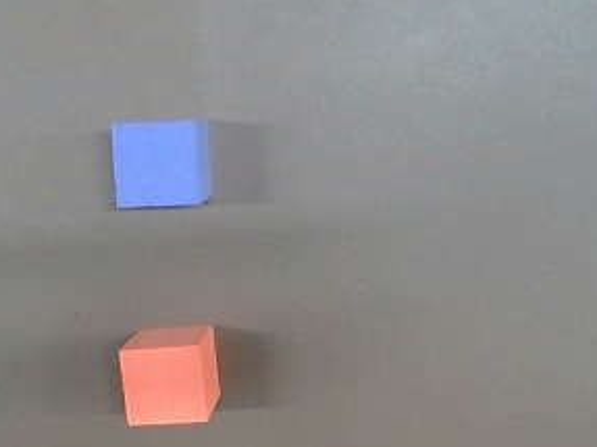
### Does the blue block at (163, 163) span less than 4 cm in width?
(A) No (B) Yes
(A) No

### Looking at the picture, is the blue block at (163, 163) down or up from the orange block at (169, 364)? Just say which.
(A) up (B) down
(A) up

